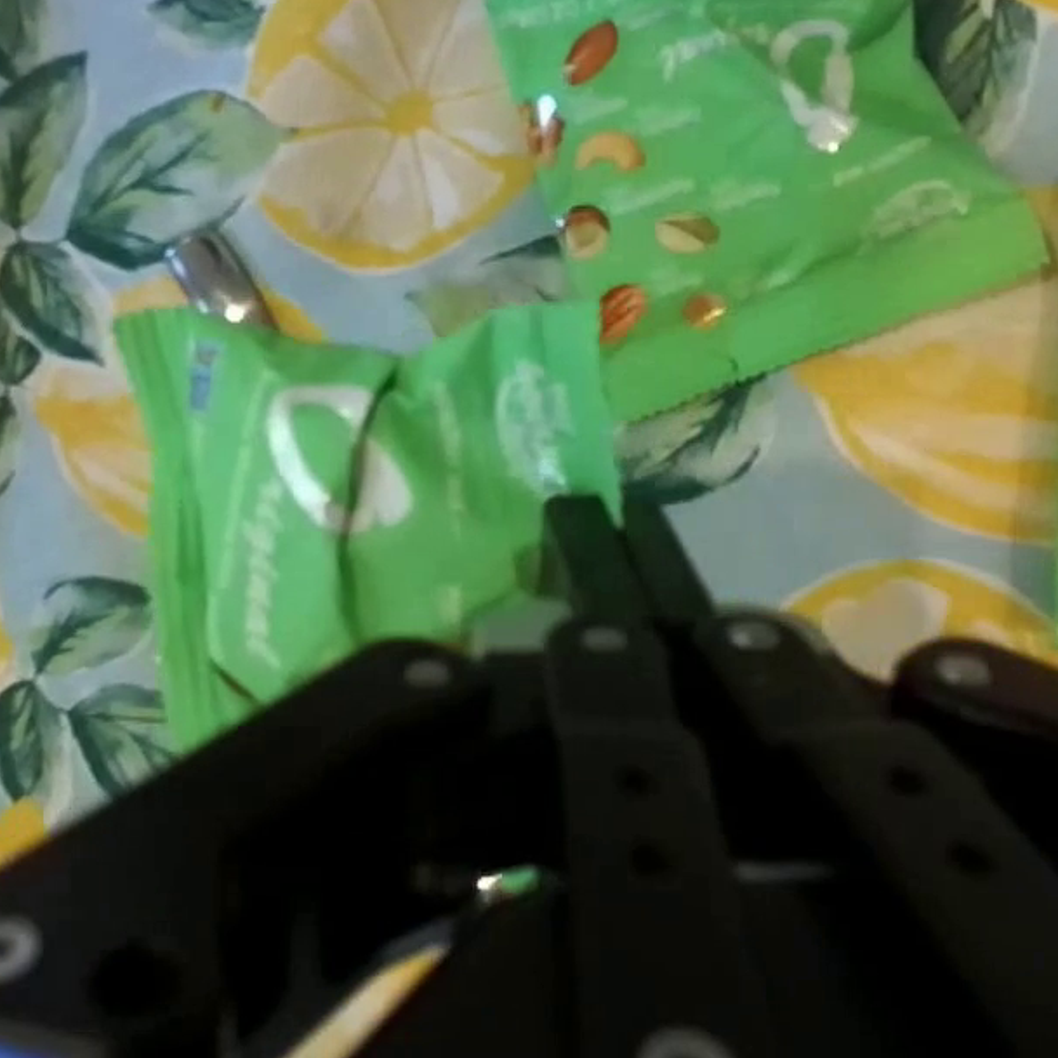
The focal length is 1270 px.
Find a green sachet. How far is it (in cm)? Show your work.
Pixel: (773, 193)
Endpoints: (541, 187), (919, 66)
Size in the image = √((919 - 541)² + (187 - 66)²) = 397 px
Actual size ≈ 7.5 cm
Distance from the camera = focal length × actual size / size in the image = 1270 × 7.5 / 397 = 24.0 cm
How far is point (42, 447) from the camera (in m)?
0.314
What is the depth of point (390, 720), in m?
0.112
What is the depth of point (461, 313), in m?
0.278
